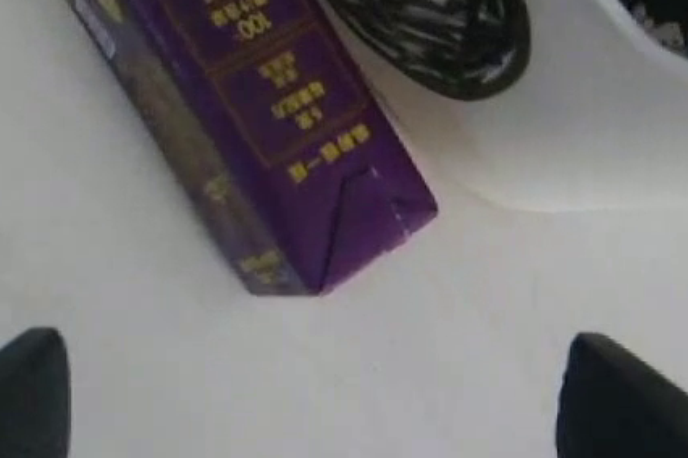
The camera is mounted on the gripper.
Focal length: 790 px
* **depth reading for the purple carton located at x=246, y=63 (centimetres):** 14.9
* **the purple carton located at x=246, y=63 side relative to gripper (left/right):** left
* **EE-frame vertical error the purple carton located at x=246, y=63 (centimetres; count down as positive):** -3.9
